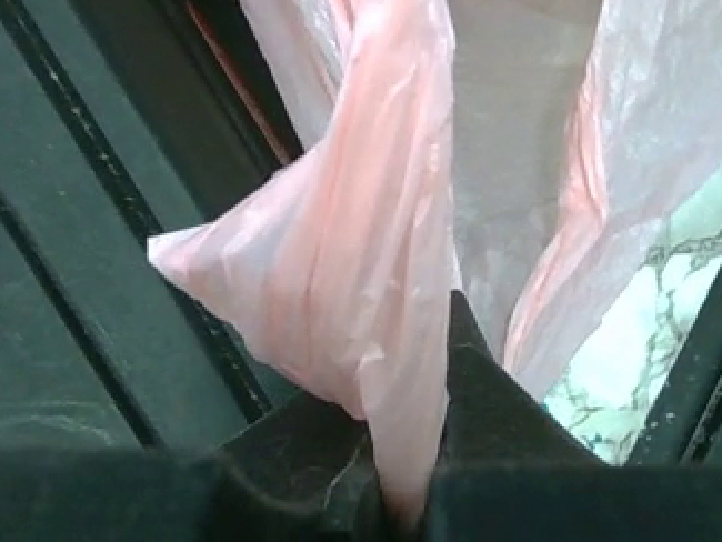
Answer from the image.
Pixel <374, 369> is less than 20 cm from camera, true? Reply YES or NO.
YES
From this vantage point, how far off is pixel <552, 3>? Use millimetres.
335 mm
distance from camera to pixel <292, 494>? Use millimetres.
71 mm
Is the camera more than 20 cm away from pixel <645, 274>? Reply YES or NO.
YES
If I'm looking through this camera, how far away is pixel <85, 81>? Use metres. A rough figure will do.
0.14 m
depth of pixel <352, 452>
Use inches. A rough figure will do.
3 in
